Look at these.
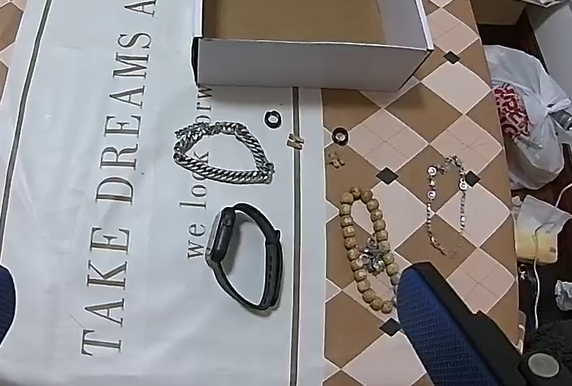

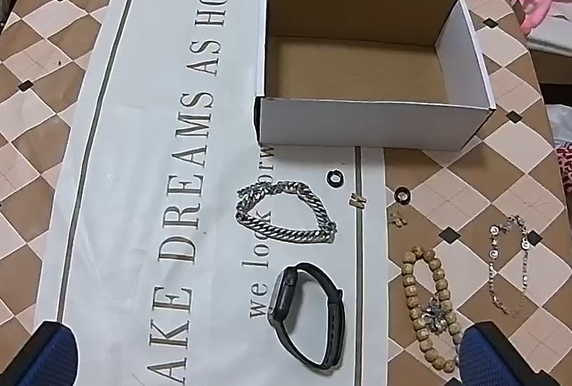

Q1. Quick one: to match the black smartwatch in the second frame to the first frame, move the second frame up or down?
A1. up

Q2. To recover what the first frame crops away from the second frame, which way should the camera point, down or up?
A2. up

